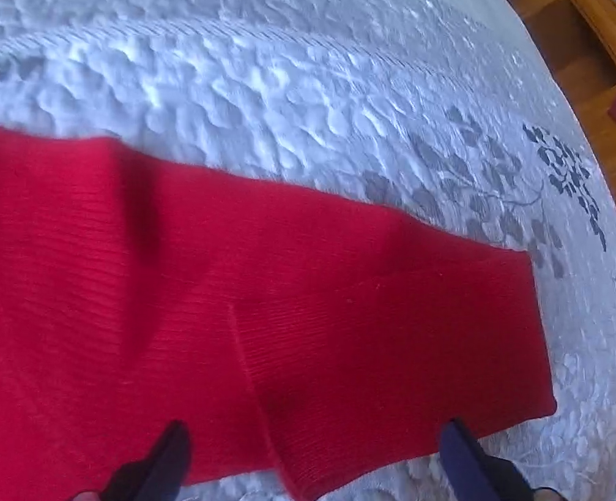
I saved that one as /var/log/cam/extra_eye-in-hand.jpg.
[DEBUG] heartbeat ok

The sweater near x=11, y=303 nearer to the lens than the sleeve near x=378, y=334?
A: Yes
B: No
A
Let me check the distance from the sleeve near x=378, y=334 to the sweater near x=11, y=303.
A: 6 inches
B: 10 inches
A
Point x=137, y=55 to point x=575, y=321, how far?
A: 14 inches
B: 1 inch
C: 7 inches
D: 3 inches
A
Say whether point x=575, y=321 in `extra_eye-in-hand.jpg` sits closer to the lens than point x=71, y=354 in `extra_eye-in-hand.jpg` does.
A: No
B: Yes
A
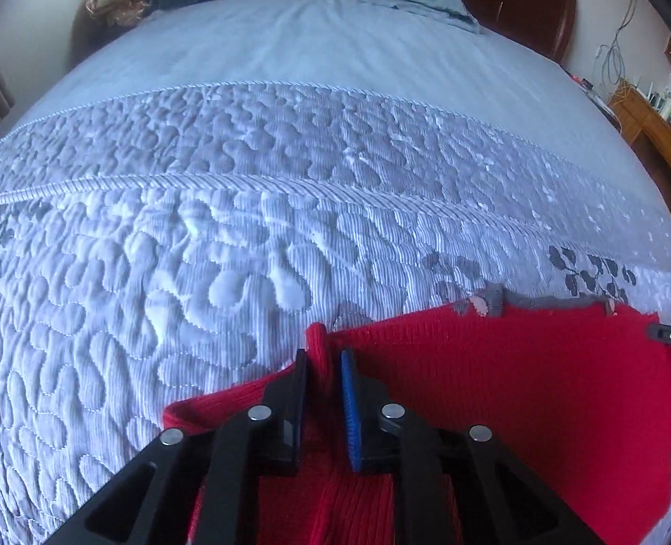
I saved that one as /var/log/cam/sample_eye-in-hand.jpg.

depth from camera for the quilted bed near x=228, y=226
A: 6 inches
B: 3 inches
A
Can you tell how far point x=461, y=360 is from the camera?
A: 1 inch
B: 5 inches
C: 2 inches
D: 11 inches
B
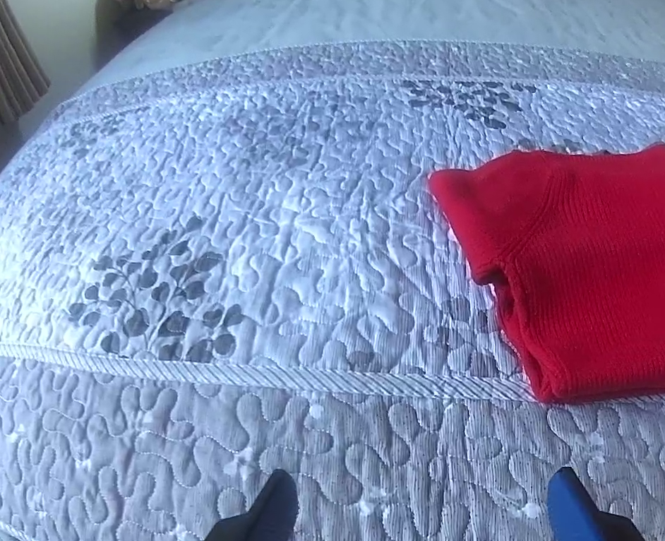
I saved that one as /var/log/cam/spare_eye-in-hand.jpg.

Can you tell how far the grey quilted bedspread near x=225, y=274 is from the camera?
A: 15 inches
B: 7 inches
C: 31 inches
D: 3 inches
A
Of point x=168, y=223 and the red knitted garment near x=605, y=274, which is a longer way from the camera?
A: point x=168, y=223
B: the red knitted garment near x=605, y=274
A
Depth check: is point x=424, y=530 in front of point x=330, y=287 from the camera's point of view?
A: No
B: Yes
B
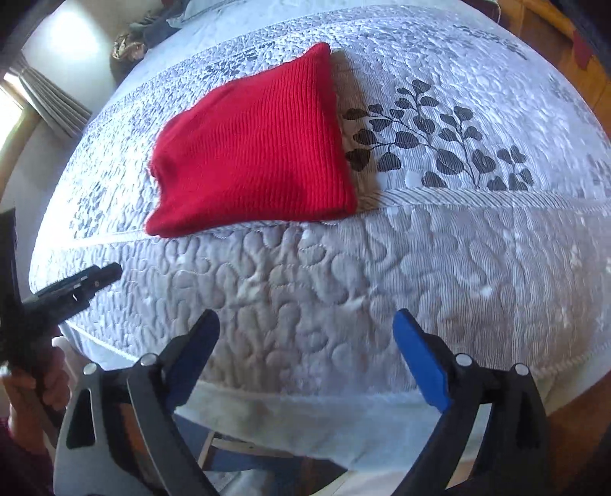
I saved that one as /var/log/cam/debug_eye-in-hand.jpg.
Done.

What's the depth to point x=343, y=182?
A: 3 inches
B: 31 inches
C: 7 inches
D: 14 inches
C
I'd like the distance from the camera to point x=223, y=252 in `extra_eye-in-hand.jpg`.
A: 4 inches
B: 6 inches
B
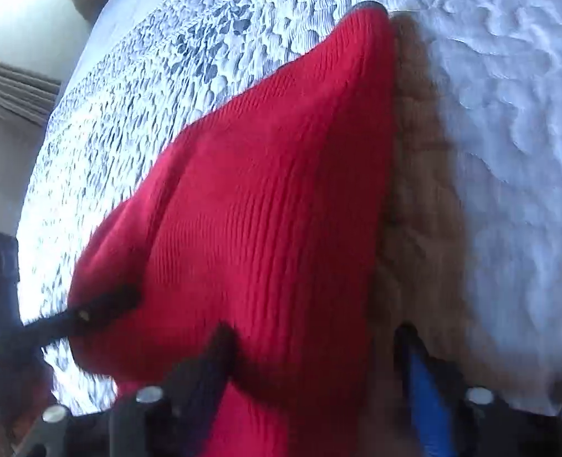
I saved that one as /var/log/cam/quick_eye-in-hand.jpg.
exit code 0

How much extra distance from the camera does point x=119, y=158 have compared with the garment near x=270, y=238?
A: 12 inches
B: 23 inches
A
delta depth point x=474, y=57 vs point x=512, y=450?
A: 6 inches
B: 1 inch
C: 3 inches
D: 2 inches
C
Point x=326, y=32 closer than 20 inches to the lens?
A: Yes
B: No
A
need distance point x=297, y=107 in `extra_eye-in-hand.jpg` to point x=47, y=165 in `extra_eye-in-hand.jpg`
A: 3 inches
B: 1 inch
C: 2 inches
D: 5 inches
D
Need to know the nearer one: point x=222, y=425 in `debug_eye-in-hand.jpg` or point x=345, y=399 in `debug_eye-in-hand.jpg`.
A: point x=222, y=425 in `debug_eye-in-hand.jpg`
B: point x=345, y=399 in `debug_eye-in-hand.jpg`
B
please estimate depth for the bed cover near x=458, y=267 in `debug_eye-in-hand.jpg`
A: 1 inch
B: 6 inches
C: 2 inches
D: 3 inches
B
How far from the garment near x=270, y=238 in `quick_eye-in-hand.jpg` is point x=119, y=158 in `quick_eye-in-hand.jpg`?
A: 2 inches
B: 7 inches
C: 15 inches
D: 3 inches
C
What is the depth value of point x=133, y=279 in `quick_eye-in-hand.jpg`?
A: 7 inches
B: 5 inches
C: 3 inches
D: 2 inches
A
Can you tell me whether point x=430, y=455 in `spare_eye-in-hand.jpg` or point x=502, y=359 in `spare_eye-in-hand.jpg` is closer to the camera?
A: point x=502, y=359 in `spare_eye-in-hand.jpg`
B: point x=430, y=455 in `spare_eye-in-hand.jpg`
B
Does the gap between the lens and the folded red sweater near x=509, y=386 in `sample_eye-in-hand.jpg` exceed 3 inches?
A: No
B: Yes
B
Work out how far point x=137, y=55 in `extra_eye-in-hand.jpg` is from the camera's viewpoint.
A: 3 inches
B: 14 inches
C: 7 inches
C
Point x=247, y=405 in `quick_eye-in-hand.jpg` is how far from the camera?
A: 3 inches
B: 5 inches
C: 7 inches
B
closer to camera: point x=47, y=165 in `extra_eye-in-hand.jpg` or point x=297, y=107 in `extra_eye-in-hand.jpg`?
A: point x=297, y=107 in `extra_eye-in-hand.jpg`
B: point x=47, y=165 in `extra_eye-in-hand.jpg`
B
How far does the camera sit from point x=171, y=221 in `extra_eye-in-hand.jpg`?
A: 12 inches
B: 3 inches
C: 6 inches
C
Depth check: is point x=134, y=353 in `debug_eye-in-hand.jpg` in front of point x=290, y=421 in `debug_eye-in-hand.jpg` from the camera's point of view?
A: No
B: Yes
A
